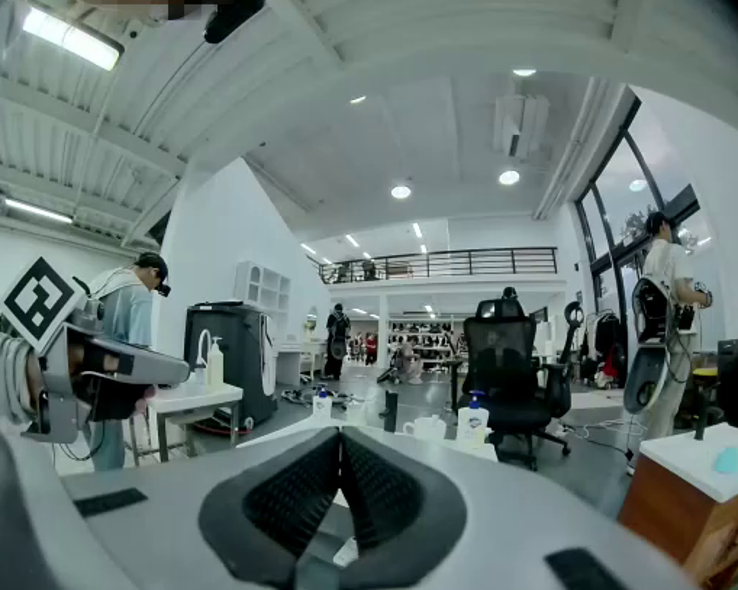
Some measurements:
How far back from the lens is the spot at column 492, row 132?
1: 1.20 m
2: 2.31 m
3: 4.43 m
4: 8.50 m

3

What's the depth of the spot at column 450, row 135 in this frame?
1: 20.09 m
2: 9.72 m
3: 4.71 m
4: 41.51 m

3

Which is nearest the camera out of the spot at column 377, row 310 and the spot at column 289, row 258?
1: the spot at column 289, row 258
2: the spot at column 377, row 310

1

